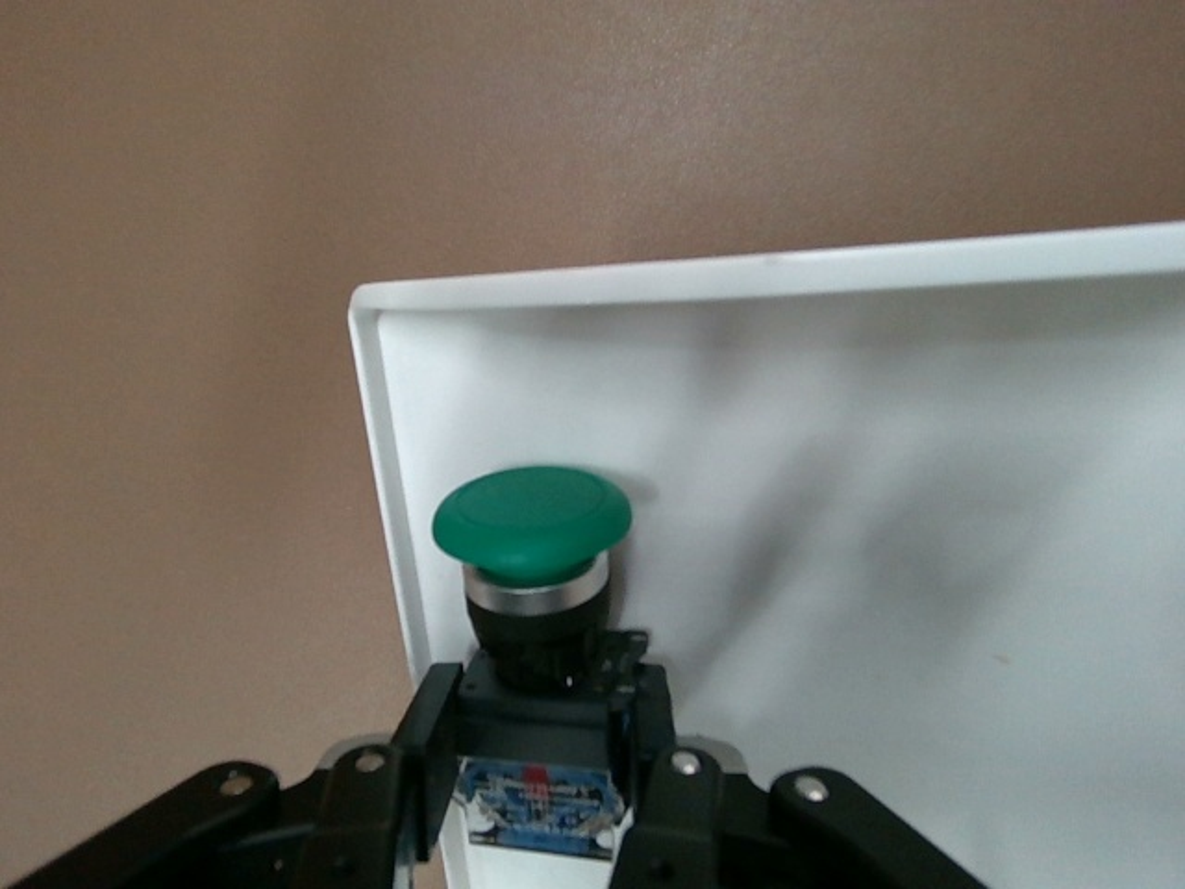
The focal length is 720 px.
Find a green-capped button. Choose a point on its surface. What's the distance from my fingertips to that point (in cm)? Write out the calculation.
Where the fingertips would meet: pixel (550, 708), depth ≈ 16.4 cm
Green-capped button: pixel (532, 526), depth ≈ 13.4 cm
Forward = object depth - fingertip depth = 13.4 - 16.4 = -3.0 cm
Right of the fingertips ≈ -0.1 cm
Down from the fingertips ≈ -4.5 cm
Distance = √(forward² + right² + down²) = √((-3.0)² + (-0.1)² + (-4.5)²) = 5.4 cm
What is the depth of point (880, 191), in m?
0.191
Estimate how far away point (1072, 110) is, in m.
0.177
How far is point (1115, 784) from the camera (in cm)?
17.8
